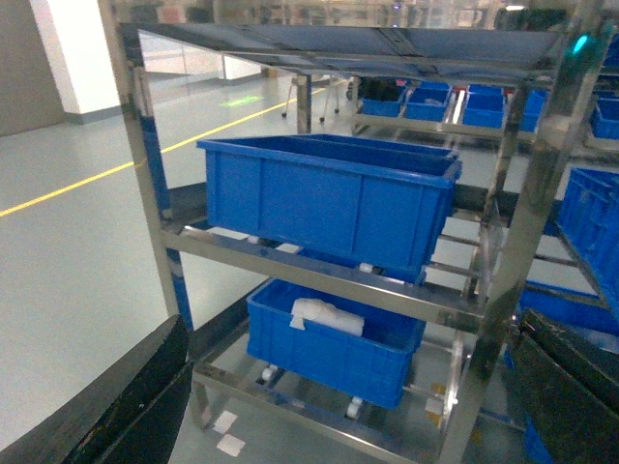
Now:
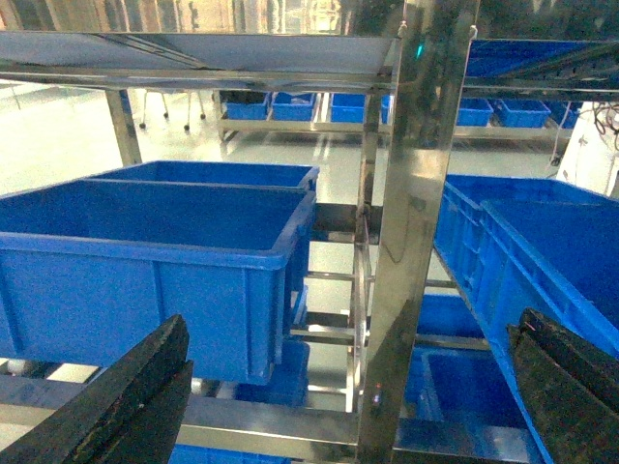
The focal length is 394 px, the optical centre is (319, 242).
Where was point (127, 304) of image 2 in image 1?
[336, 204]
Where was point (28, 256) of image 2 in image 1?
[282, 165]
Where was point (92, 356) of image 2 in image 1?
[303, 239]
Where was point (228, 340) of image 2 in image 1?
[399, 237]
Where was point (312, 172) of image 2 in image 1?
[454, 152]
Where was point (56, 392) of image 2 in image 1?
[281, 255]
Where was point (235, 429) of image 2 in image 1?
[396, 294]
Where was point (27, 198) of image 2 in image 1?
[256, 141]
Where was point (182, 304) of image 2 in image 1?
[373, 206]
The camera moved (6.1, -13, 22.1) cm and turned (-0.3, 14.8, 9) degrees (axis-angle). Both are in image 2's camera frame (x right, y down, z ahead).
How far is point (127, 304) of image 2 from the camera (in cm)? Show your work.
Match in image 1: (336, 204)
Lens distortion: small
With the camera's turn undone = (336, 204) rotated by (0.3, -14.8, -9) degrees = (227, 207)
Disparity in x = 227 - 127 = 100 px
Pixels from centre = 227 - 319 = -92 px
Depth = (focal length · move right - pixels from centre · move ahead) / disparity = (394 · 6.1 - (-92) · 22.1) / 100 = (2403.4 - (-2033.2)) / 100 = 4436.6 / 100 = 44.4 cm
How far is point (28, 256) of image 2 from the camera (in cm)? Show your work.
Match in image 1: (282, 165)
Lens distortion: small
With the camera's turn undone = (282, 165) rotated by (0.3, -14.8, -9) degrees = (162, 173)
Disparity in x = 162 - 28 = 134 px
Pixels from centre = 162 - 319 = -157 px
Depth = (focal length · move right - pixels from centre · move ahead) / disparity = (394 · 6.1 - (-157) · 22.1) / 134 = (2403.4 - (-3469.7)) / 134 = 5873.1 / 134 = 43.8 cm
